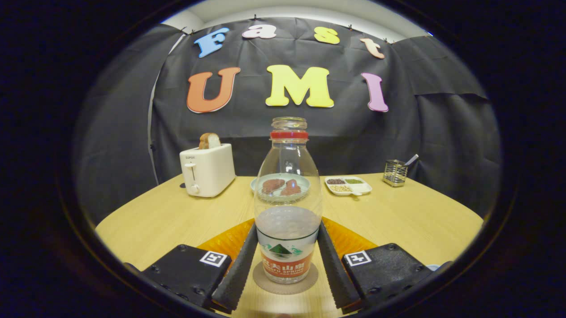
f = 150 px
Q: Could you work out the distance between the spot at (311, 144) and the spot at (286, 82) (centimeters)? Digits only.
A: 38.5
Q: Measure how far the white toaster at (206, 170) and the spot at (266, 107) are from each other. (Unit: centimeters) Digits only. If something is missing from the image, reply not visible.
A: 44.1
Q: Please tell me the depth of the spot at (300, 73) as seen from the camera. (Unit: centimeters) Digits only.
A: 65.4
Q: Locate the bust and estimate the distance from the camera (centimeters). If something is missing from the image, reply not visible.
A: not visible
